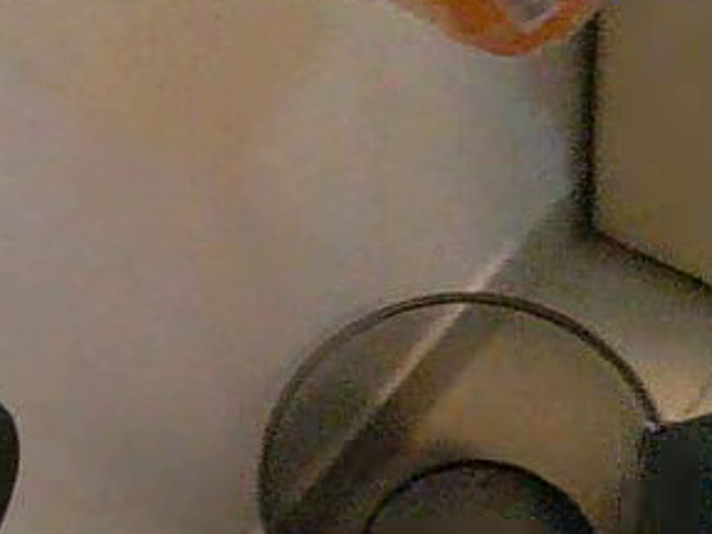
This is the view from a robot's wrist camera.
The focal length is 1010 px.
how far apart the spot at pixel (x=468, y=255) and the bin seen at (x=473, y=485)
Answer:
Around 20.4 centimetres.
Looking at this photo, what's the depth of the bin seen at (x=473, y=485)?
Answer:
Roughly 89.0 centimetres from the viewpoint.
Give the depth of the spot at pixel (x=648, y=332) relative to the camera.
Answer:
Somewhere near 94.6 centimetres.
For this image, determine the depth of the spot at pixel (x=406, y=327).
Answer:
I'd say 79.7 centimetres.
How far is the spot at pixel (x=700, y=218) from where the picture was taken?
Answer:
It's about 90.6 centimetres away.
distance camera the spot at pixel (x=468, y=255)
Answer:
That's 85.4 centimetres.
